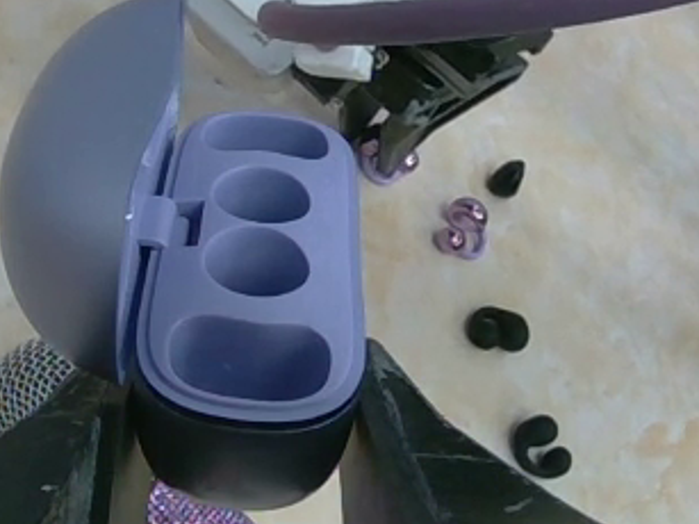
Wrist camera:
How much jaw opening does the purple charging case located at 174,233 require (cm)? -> 5.7 cm
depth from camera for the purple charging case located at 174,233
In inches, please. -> 4.8 in
